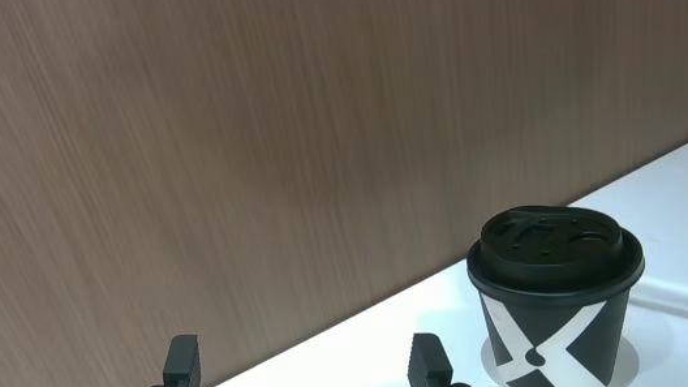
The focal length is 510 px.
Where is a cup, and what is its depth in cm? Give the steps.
Pixel: (555, 309)
Edge pixels: (472, 282), (622, 326)
Size in the image = √((622 − 472)² + (326 − 282)²) = 156 px
Actual size ≈ 8.3 cm
Depth = focal length × actual size / size in the image = 510 × 8.3 / 156 = 27.1 cm
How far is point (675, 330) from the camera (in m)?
0.343
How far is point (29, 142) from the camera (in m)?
0.313
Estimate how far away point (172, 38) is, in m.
0.330
